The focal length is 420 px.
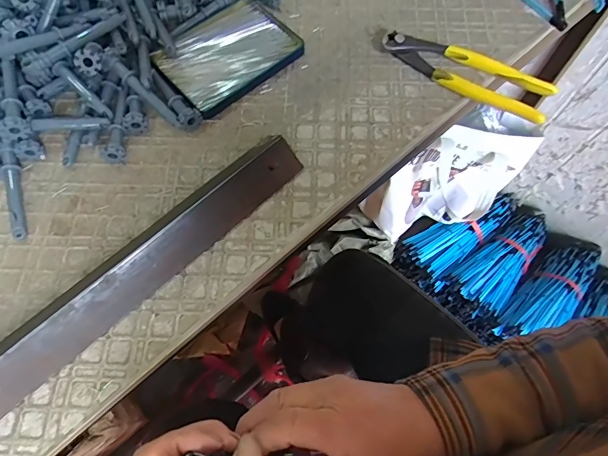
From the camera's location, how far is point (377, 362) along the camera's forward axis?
524mm

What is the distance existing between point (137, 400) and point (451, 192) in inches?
33.13

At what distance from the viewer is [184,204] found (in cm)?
35.6

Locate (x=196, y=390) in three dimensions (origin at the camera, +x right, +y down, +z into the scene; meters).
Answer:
(-0.258, 0.391, 1.010)

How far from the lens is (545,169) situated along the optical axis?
900 millimetres

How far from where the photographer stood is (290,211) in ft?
1.17

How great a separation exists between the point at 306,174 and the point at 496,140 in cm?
45.8

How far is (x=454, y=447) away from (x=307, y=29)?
393 mm

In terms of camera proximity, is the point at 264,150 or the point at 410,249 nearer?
the point at 264,150

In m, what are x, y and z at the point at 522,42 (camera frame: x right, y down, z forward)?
(0.221, -0.187, 0.426)

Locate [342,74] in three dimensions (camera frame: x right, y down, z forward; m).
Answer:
(0.038, -0.150, 0.412)

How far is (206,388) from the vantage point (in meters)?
1.01

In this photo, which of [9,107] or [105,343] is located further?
[9,107]

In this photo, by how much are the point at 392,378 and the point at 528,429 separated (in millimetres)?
251

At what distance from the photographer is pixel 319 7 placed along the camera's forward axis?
44.8cm

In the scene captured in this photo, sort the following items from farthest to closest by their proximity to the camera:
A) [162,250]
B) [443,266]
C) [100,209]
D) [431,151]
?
1. [443,266]
2. [431,151]
3. [100,209]
4. [162,250]

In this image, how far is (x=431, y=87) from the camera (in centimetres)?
40.2

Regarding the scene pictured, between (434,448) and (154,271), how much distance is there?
0.23m

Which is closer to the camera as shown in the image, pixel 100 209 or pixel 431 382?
pixel 431 382

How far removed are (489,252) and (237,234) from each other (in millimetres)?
740

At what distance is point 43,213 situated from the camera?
358 millimetres

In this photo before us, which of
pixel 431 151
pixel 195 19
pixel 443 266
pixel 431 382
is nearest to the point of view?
pixel 431 382

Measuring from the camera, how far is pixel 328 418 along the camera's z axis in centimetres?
24.3
